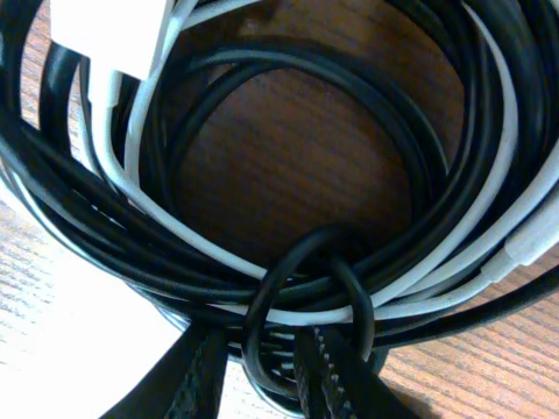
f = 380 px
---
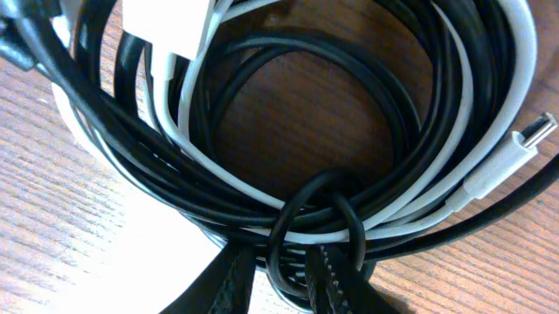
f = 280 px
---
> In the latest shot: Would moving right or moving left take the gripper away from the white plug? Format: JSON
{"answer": "right"}
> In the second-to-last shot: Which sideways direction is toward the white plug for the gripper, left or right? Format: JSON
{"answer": "left"}
